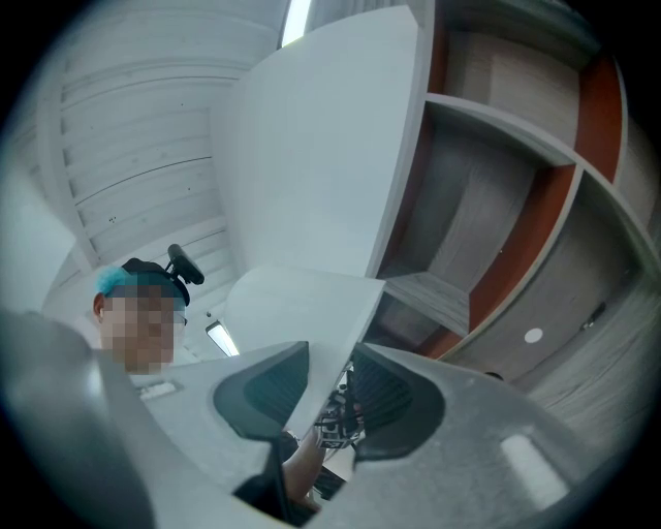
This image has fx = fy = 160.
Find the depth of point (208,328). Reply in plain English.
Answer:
1346 millimetres or so.
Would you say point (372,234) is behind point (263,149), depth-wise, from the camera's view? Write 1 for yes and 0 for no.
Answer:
0
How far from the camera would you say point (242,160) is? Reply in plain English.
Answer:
It's 686 millimetres away.
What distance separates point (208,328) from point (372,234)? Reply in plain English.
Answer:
It's about 1875 millimetres.
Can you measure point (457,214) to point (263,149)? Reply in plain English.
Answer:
It's about 731 millimetres.
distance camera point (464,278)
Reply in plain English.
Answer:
It's about 288 millimetres away.
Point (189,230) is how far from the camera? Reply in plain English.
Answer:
Roughly 981 millimetres.
